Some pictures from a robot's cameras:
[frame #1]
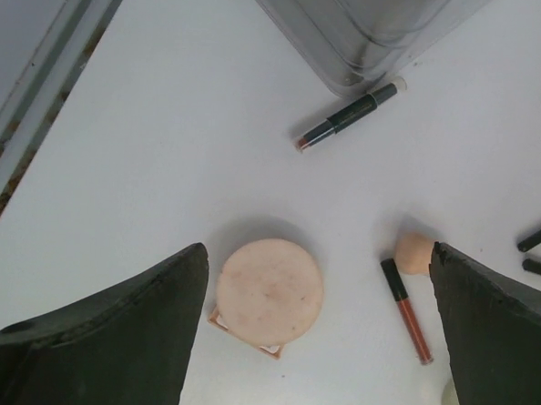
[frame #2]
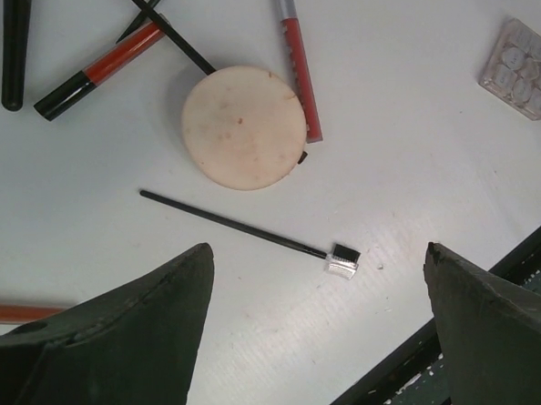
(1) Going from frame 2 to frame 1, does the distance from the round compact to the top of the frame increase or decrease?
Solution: Increase
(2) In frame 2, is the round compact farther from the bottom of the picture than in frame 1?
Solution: Yes
